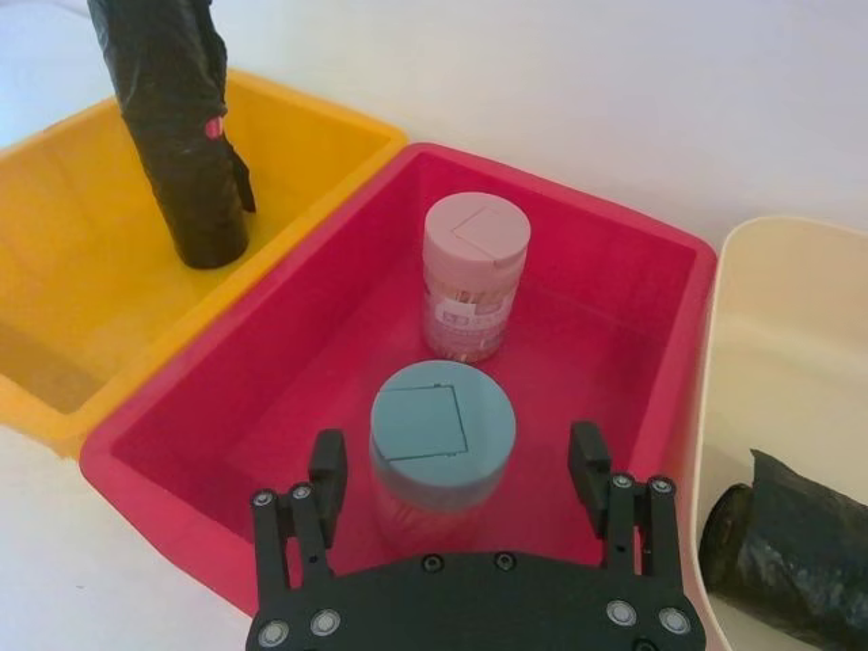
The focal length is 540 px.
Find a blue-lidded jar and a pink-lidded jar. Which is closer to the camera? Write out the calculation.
Blue-lidded jar: pixel (442, 434), depth: about 17.5 cm
Pink-lidded jar: pixel (472, 278), depth: about 24.1 cm
Compare the depths: 17.5 < 24.1
Answer: blue-lidded jar
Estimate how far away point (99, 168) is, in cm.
32.1
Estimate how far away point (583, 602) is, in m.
0.10
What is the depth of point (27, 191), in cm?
29.1
